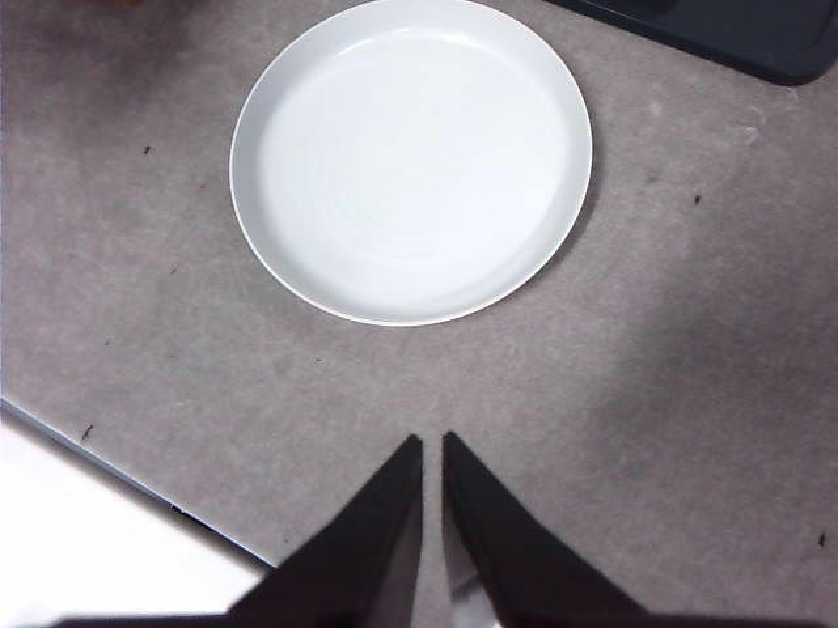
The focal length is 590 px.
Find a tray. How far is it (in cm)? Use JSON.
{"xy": [733, 33], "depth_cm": 31.6}
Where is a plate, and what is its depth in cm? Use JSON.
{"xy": [411, 157], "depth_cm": 32.0}
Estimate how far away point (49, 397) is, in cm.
30.7
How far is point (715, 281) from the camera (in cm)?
29.0
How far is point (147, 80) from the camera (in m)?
0.352
